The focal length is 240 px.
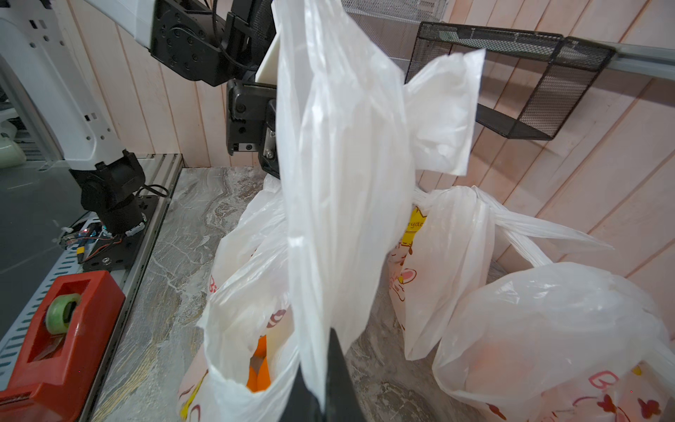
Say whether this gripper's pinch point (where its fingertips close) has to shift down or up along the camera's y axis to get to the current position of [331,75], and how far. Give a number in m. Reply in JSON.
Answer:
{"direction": "up", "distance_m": 0.084}

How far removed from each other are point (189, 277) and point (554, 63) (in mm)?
646

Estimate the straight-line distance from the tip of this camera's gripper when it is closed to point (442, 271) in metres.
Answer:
0.262

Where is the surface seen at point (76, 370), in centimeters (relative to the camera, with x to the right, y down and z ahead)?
(-28.5, 17.5, 27.0)

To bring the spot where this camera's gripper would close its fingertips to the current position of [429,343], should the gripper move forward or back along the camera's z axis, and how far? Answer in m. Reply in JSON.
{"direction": "forward", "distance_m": 0.205}

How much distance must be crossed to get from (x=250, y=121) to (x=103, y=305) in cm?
33.4

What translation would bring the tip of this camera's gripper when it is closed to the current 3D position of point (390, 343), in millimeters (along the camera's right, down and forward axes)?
(103, 146, 271)

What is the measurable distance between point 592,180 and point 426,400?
0.441 metres

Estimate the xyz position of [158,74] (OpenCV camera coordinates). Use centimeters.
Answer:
(-43.1, -32.5, 61.3)

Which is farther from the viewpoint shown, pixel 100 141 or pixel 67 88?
pixel 100 141

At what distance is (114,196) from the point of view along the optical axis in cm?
39.1

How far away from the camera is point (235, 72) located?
25.2 cm

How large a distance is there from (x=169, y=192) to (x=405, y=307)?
58.1 cm

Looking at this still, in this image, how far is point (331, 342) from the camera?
8.0 cm

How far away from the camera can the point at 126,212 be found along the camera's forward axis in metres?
0.435

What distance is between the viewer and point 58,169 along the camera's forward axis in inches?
23.59

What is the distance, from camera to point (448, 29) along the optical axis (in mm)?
496

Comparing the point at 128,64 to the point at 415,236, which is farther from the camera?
the point at 128,64

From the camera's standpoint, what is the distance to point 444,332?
0.299 meters

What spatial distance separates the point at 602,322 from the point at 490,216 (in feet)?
0.447

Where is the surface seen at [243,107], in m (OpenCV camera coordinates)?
(-0.065, -0.076, 0.193)

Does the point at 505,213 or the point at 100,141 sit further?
the point at 100,141

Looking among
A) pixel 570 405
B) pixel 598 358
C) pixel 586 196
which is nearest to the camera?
pixel 598 358

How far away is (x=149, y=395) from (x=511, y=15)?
0.881 metres

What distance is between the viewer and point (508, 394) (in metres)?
0.244

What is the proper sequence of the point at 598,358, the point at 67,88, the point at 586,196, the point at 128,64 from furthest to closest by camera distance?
the point at 128,64 → the point at 586,196 → the point at 67,88 → the point at 598,358

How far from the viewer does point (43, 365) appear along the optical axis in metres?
0.259
